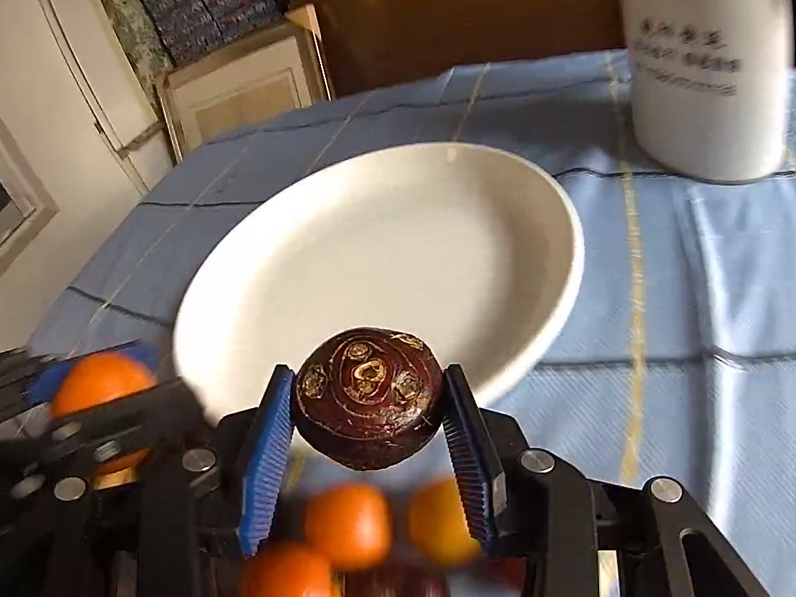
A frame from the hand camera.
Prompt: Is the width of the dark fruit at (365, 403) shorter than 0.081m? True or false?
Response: True

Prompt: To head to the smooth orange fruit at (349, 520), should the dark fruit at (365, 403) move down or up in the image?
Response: Down

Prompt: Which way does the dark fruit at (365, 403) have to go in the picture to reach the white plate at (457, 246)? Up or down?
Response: Up

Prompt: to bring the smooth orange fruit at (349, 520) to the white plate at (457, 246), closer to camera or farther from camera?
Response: Farther

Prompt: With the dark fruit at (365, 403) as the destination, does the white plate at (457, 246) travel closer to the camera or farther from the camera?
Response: Closer

